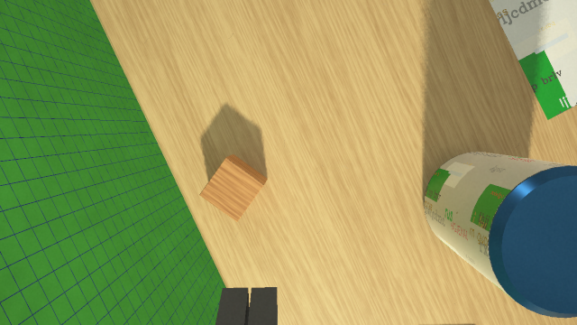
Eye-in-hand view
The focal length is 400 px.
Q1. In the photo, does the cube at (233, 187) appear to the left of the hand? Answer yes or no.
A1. yes

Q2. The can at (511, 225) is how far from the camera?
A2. approx. 18.7 centimeters

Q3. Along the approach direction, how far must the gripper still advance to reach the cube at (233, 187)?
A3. approx. 14.0 centimeters

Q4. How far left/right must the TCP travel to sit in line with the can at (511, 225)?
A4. right: 11.7 centimeters

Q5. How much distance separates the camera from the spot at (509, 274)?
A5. approx. 18.9 centimeters

